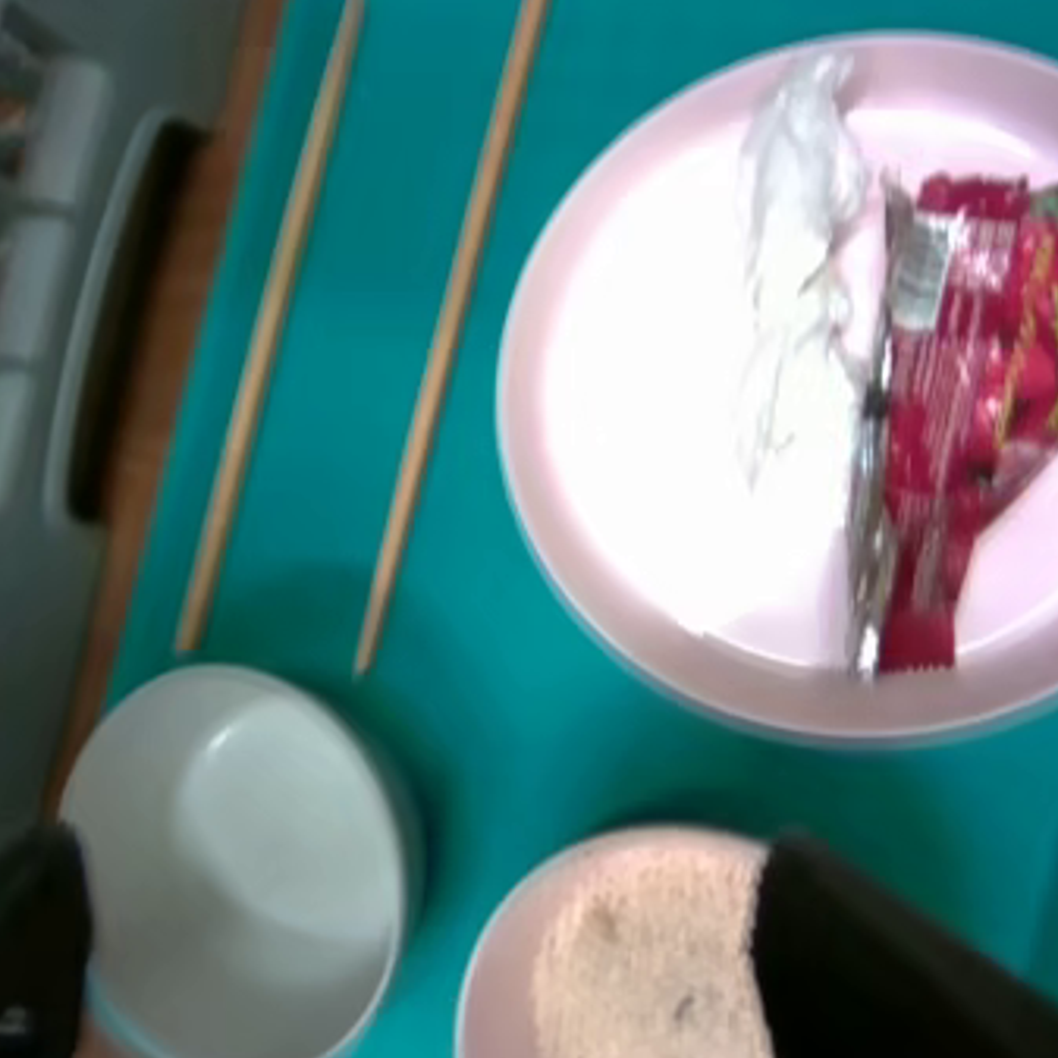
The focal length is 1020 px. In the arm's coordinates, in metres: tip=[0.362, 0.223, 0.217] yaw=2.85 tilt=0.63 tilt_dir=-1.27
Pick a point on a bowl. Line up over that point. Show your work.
Bowl: at (695, 569)
Where the gripper would land: (692, 692)
Error right in the image ≈ -0.001 m
Error up in the image ≈ 0.034 m
Image right, in the arm's axes = (cos(yaw), sin(yaw)) = (cos(2.85), sin(2.85)) = (-0.958, 0.287)
Image up, in the arm's axes = (-sin(yaw), cos(yaw)) = (-0.287, -0.958)
Move = error right × image right + error up × image up = -0.001 × (-0.958, 0.287) + 0.034 × (-0.287, -0.958) = (-0.009, -0.033) m
Goal = tip + move = (0.362, 0.223) + (-0.009, -0.033) = (0.353, 0.190) m
Distance to move = √((-0.009)² + (-0.033)²) = 0.034 m
Already lined up (within 0.02 m)? 0.034 ≥ 0.02, so no
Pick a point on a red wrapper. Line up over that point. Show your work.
Red wrapper: at (1009, 302)
Where the gripper would land: (692, 692)
Error right in the image ≈ 0.080 m
Error up in the image ≈ 0.100 m
Image right, in the arm's axes = (cos(yaw), sin(yaw)) = (cos(2.85), sin(2.85)) = (-0.958, 0.287)
Image up, in the arm's axes = (-sin(yaw), cos(yaw)) = (-0.287, -0.958)
Move = error right × image right + error up × image up = 0.080 × (-0.958, 0.287) + 0.100 × (-0.287, -0.958) = (-0.105, -0.073) m
Goal = tip + move = (0.362, 0.223) + (-0.105, -0.073) = (0.257, 0.150) m
Distance to move = √((-0.105)² + (-0.073)²) = 0.128 m
Already lined up (within 0.02 m)? 0.128 ≥ 0.02, so no
